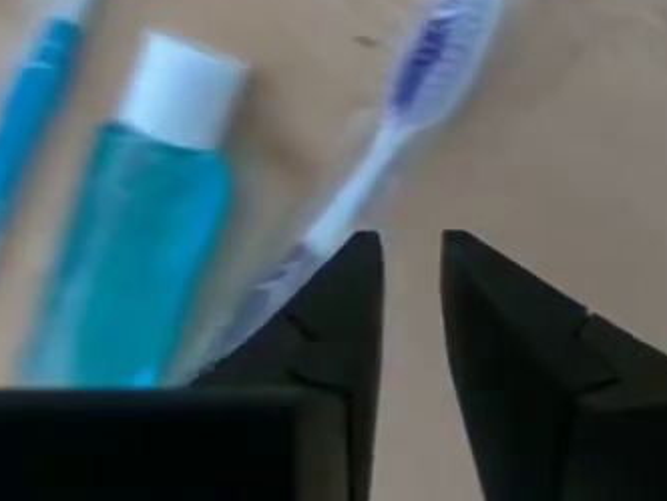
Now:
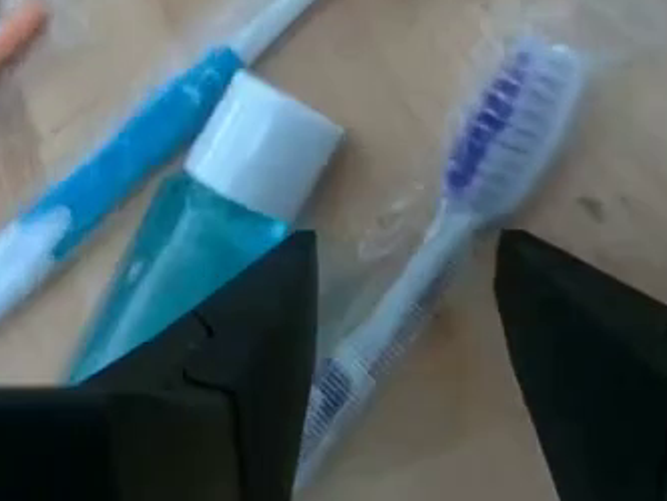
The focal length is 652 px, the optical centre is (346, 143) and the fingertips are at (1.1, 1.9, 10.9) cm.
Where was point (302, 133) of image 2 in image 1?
[214, 76]
